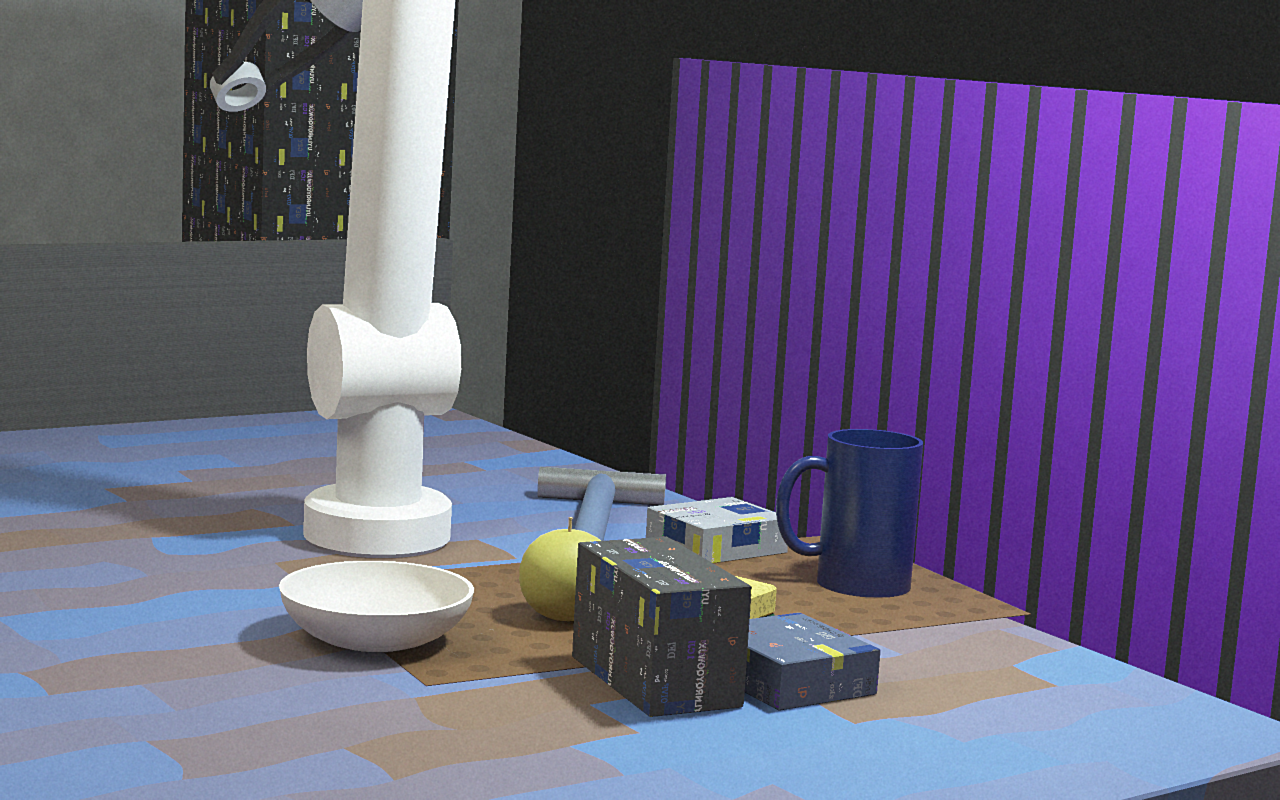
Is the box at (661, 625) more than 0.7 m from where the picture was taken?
Yes
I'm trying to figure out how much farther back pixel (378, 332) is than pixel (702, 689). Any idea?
Pixel (378, 332) is 0.29 m farther back.
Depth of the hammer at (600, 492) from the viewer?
Looks like 1.66 m.
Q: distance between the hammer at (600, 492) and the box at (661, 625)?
approx 0.47 m
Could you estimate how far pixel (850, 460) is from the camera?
1.47 m, roughly.
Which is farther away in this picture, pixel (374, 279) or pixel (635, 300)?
Looks like pixel (635, 300).
